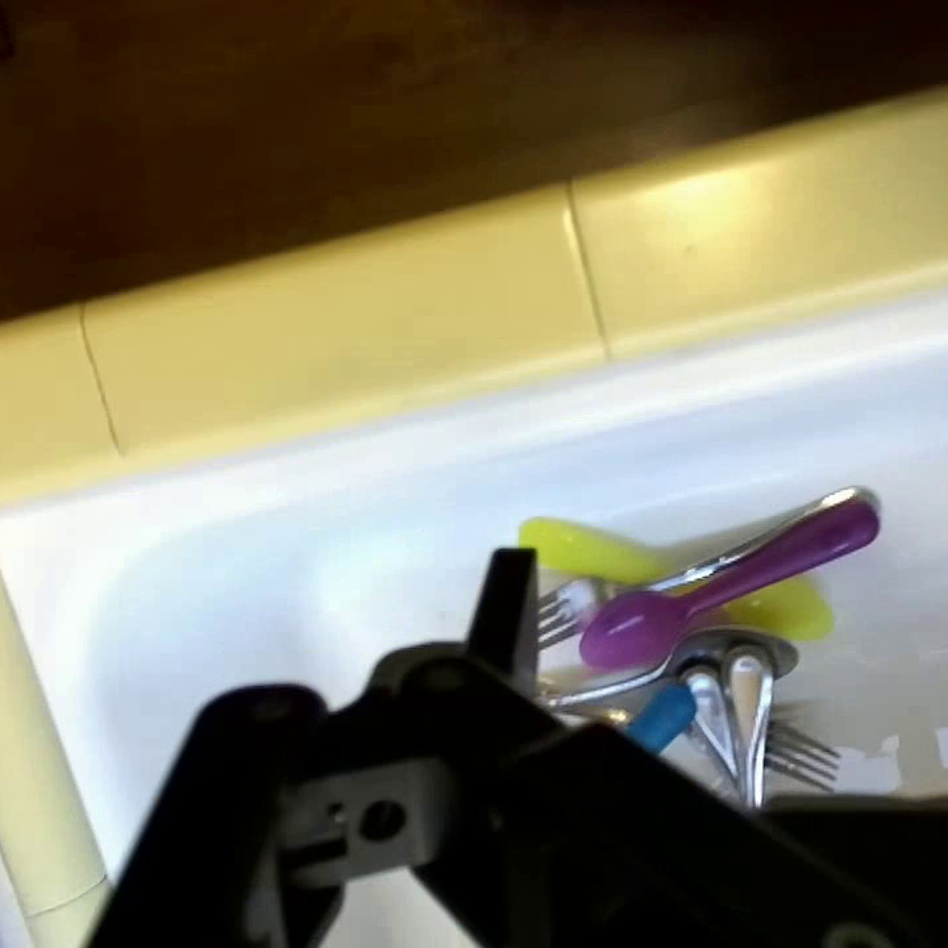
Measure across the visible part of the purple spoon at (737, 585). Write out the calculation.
True size ≈ 15.7 cm
Edges: (580, 652), (879, 527)
Apparent size = √((879 − 580)² + (652 − 527)²) = 324 px
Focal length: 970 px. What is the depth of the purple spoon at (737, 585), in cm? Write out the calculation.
Distance from the camera = focal length × true size ÷ apparent size = 970 × 15.7 ÷ 324 = 47.0 cm
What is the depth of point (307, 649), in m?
0.492
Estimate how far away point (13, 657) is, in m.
0.354
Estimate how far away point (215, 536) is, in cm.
40.3
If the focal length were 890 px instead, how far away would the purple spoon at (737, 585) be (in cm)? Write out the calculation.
Distance from the camera = focal length × true size ÷ apparent size = 890 × 15.7 ÷ 324 = 43.1 cm
